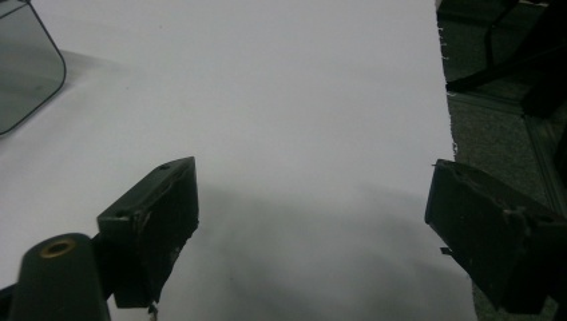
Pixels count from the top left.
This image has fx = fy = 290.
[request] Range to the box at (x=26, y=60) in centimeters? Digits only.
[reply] 14.6
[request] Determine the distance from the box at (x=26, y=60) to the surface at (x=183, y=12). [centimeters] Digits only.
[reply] 12.4
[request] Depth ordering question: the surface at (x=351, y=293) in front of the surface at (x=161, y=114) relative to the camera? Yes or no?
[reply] Yes.
